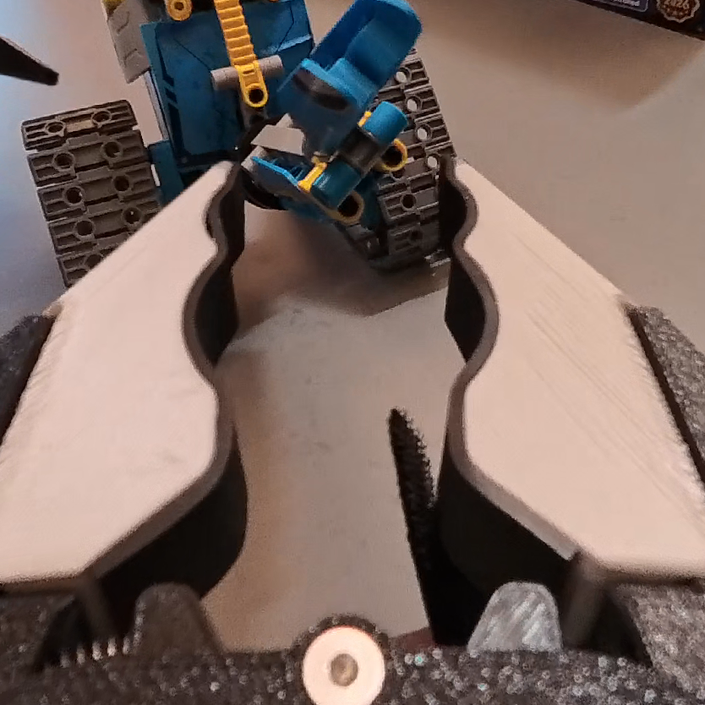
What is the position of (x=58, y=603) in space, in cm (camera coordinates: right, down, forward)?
(-2.6, 2.1, 6.4)

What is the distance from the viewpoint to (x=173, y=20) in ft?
0.68

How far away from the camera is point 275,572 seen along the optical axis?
0.678 ft

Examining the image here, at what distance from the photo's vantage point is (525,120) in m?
0.37

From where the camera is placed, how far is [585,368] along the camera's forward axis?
8.5cm

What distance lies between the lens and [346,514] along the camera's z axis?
0.713ft

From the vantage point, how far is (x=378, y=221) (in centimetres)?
25.7

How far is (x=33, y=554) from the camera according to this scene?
0.222 feet

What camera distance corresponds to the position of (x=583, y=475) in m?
0.07

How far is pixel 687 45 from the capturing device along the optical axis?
16.74 inches
